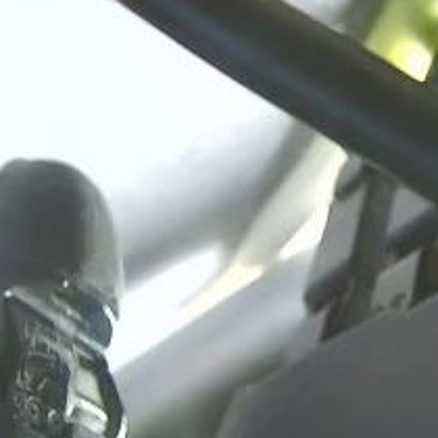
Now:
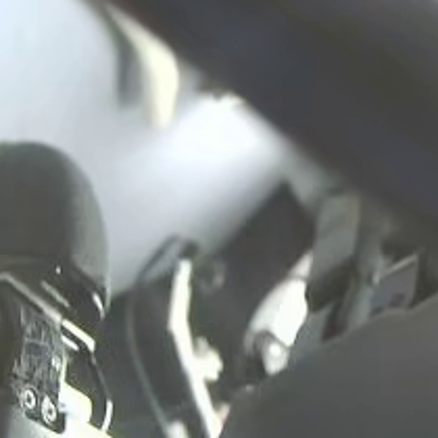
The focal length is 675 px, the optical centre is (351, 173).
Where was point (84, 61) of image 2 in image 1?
[176, 287]
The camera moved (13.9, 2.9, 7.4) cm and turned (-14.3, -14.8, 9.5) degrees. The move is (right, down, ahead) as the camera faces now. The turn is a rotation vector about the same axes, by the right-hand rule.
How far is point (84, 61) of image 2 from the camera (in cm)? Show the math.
Match in image 1: (176, 287)
Lens distortion: small
Corrected for the turn = (176, 287) rotated by (14.3, 14.8, -9.5) degrees = (362, 128)
Disparity in x = 362 - 84 = 278 px
Pixels from centre = 362 - 351 = 11 px
Depth = (focal length × move right - pixels from centre × move ahead) / disparity = (675 × 13.9 - 11 × 7.4) / 278 = (9382.5 - 81.4) / 278 = 9301.1 / 278 = 33.5 cm
